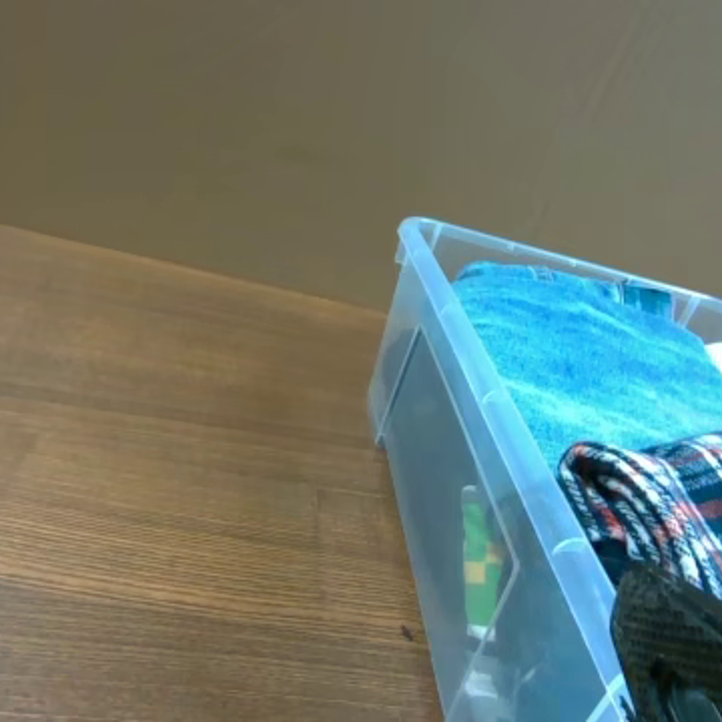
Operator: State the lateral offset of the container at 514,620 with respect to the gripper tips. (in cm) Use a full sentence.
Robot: The left-right offset of the container at 514,620 with respect to the end effector is 7.7 cm to the right.
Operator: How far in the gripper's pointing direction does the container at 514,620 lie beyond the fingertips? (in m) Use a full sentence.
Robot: The fingertips would draw level with the container at 514,620 after a forward move of 0.102 m.
